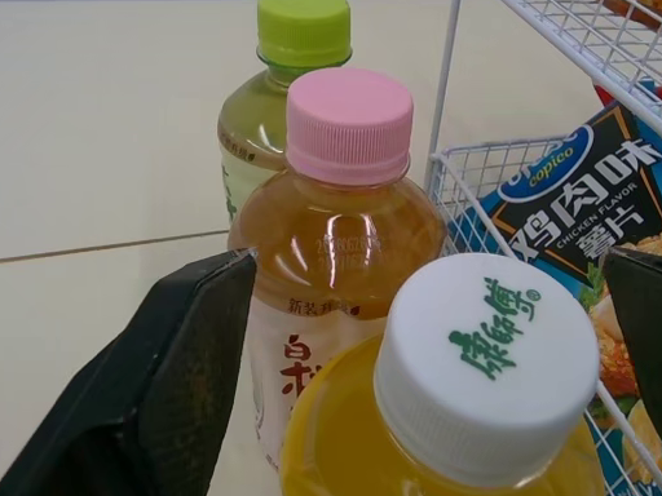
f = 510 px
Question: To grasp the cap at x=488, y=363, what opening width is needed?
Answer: 2.7 cm.

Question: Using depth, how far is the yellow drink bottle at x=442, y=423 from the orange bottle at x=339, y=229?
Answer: 7.1 cm.

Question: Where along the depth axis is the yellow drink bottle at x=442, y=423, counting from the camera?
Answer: 6.2 cm.

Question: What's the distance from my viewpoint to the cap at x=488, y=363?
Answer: 6.5 cm.

